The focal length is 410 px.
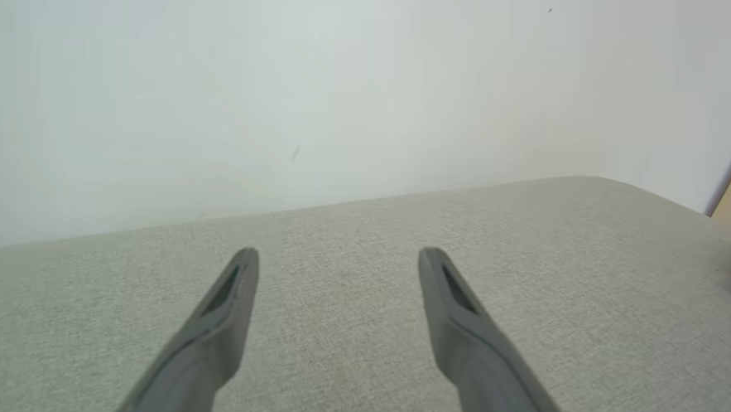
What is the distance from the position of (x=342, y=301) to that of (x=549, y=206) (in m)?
0.311

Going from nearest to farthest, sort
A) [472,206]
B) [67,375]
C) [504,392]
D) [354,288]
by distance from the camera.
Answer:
[504,392], [67,375], [354,288], [472,206]

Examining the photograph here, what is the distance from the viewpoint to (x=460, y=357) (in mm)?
78

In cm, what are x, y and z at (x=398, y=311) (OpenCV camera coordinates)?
(1.9, 6.2, 23.8)

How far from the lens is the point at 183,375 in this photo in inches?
2.63

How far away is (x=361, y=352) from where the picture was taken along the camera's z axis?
7.94 inches

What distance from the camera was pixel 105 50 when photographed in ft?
0.895

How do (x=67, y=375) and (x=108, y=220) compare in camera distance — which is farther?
(x=108, y=220)

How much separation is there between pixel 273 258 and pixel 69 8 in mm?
217

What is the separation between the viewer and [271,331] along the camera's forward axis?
8.03 inches

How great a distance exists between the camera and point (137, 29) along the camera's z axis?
0.279 meters

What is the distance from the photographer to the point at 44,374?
0.514 ft

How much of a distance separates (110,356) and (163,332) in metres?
0.025

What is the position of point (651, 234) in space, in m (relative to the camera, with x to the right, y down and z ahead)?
(0.282, 0.028, 0.416)

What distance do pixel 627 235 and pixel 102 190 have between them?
47.3 centimetres

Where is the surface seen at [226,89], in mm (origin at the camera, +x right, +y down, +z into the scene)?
(-114, -96, 327)

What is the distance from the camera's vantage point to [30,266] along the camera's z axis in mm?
226

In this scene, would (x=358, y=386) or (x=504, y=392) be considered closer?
(x=504, y=392)

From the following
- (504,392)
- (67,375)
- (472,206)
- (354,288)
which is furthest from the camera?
(472,206)

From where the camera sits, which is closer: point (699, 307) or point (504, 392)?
point (504, 392)

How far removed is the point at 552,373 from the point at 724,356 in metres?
0.124

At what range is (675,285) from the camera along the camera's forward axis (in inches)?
12.64

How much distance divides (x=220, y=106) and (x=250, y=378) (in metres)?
0.232
